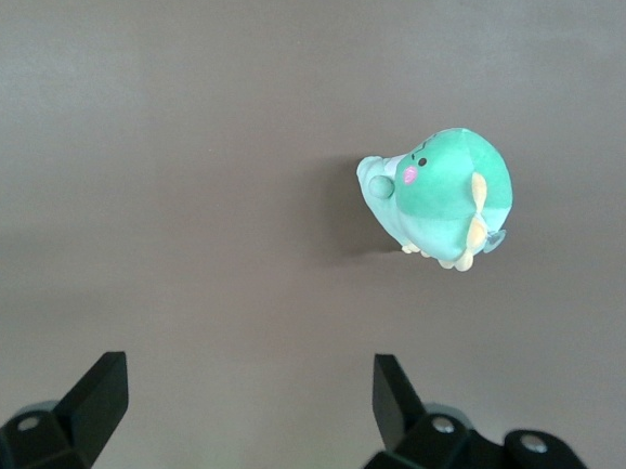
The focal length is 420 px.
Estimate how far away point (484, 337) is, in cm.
60.0
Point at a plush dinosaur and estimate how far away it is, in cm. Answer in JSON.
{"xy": [442, 196], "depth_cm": 36.9}
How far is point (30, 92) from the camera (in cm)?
49.0
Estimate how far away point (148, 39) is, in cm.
48.7
